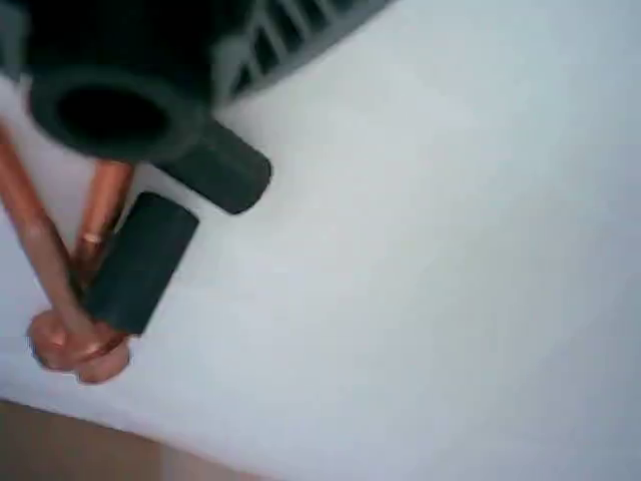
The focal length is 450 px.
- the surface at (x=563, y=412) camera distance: 0.20 m
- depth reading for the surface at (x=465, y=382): 0.21 m
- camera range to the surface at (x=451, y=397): 0.21 m
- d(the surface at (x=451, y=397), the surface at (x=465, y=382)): 0.01 m
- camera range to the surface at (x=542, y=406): 0.20 m
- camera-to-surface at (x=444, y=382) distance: 0.21 m
